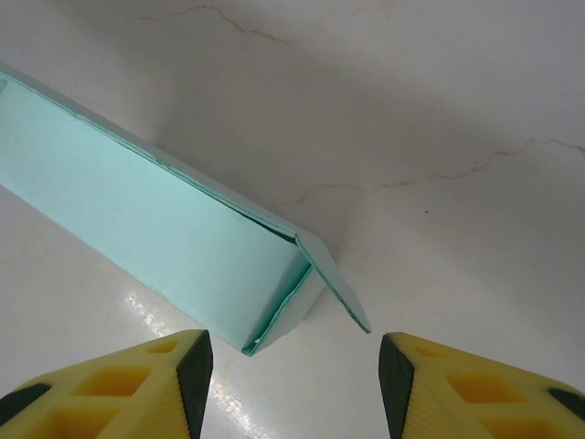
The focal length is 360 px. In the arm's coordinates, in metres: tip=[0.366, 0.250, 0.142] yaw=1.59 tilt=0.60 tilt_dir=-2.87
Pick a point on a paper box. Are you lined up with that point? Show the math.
Paper box: pixel (244, 272)
Going straight down, the gripper lands at: (330, 299)
Offset right in the image ≈ -0.021 m
Offset up in the image ≈ 0.019 m
Image right, in the arm's axes = (cos(yaw), sin(yaw)) = (cos(1.59), sin(1.59)) = (-0.019, 1.000)
Image up, in the arm's axes = (-sin(yaw), cos(yaw)) = (-1.000, -0.019)
Move = offset right · image right + offset up · image up = -0.021 · (-0.019, 1.000) + 0.019 · (-1.000, -0.019) = (-0.019, -0.021) m
New position = tip + move = (0.366, 0.250) + (-0.019, -0.021) = (0.347, 0.229) m
Length of the move = √((-0.019)² + (-0.021)²) = 0.028 m
Lined up (within 0.02 m)? 0.028 ≥ 0.02, so no
